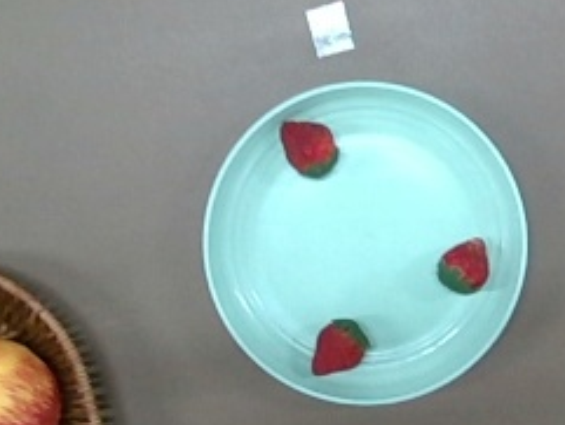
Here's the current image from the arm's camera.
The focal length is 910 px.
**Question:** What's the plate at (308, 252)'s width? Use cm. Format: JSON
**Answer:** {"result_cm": 19.5}

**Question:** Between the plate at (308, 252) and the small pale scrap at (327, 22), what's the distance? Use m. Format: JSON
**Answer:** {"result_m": 0.144}

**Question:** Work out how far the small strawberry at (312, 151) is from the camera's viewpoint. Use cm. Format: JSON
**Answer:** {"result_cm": 54.4}

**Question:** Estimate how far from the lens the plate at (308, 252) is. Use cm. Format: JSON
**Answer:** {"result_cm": 57.2}

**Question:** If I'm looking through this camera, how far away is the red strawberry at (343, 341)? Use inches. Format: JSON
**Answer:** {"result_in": 21.7}

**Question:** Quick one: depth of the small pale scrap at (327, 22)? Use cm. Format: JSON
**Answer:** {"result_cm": 56.6}

